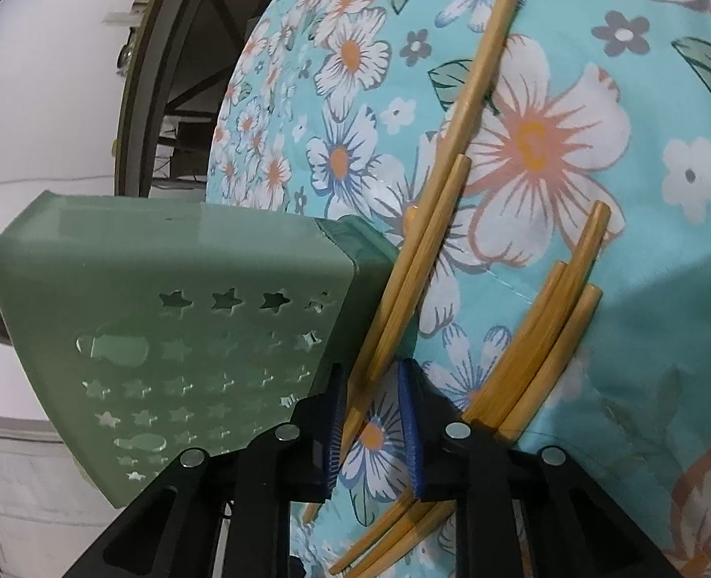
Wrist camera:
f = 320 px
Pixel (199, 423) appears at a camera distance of 11.5 cm.
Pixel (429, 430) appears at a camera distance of 7.7 cm.
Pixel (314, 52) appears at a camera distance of 16.8 cm.
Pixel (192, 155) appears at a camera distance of 131.0 cm.
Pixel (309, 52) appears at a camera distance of 17.5 cm.
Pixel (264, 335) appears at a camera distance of 10.5 cm.
